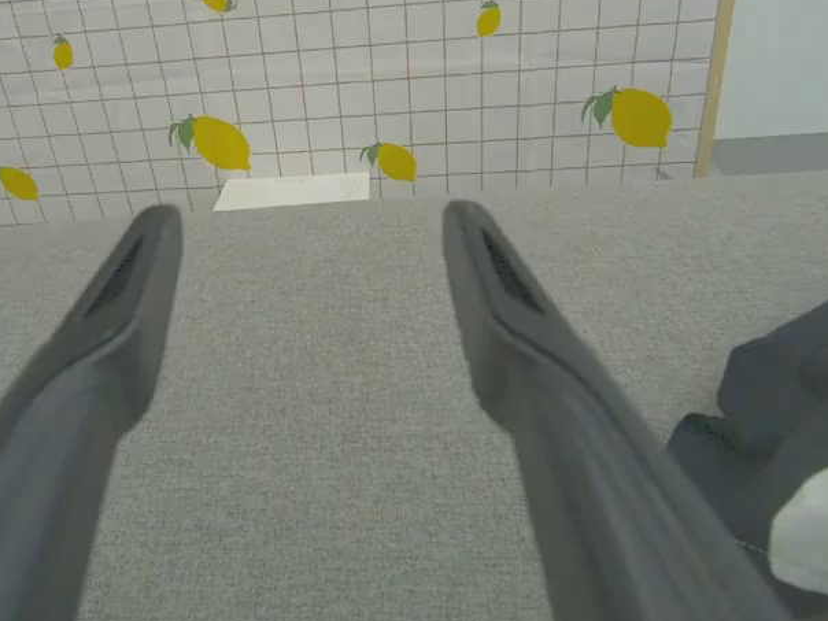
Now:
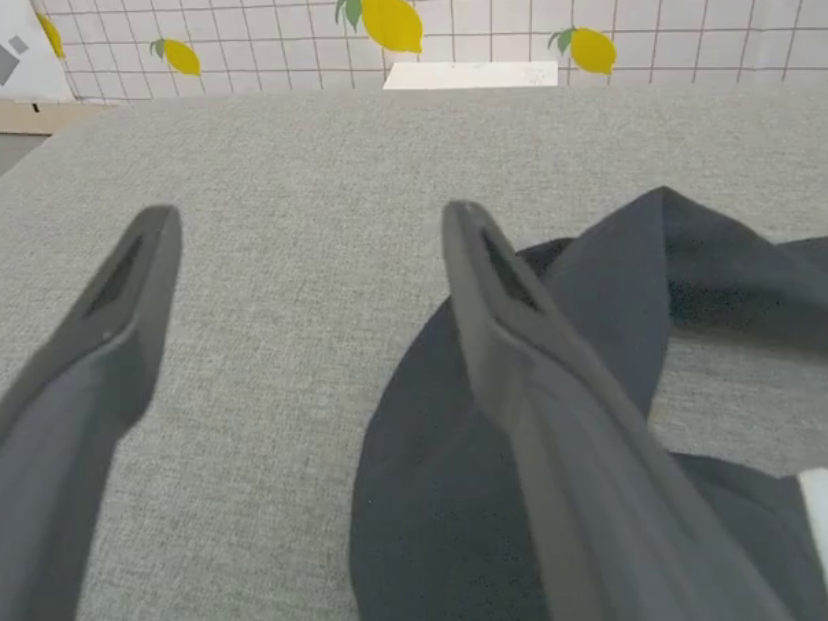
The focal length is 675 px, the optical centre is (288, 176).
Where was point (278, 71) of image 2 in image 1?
[118, 193]
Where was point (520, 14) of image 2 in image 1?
[332, 133]
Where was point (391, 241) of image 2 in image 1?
[184, 344]
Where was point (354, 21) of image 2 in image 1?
[187, 143]
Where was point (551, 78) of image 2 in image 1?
[364, 187]
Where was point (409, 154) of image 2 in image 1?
[206, 267]
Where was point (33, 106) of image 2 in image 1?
out of view
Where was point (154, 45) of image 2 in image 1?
out of view
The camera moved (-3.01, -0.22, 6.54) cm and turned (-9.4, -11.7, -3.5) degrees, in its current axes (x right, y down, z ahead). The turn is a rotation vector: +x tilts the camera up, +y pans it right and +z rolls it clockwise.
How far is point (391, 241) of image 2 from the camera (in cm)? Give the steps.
Match in image 1: (184, 344)
Lens distortion: small
Without the rotation = (184, 344) rotated by (9.4, 11.7, 3.5) degrees = (317, 226)
Shift in x = 317 - 391 = -74 px
Pixels from centre = 317 - 288 = 29 px
Depth = (focal length * move right - pixels from centre * move ahead) / shift = (675 * (-3.01) - 29 * 6.54) / (-74) = (-2031.75 - 189.66) / (-74) = -2221.41 / (-74) = 30.0 cm
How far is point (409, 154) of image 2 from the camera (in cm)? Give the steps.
Match in image 1: (206, 267)
Lens distortion: small
Without the rotation = (206, 267) rotated by (9.4, 11.7, 3.5) degrees = (343, 154)
Shift in x = 343 - 409 = -66 px
Pixels from centre = 343 - 288 = 55 px
Depth = (focal length * move right - pixels from centre * move ahead) / shift = (675 * (-3.01) - 55 * 6.54) / (-66) = (-2031.75 - 359.7) / (-66) = -2391.45 / (-66) = 36.2 cm
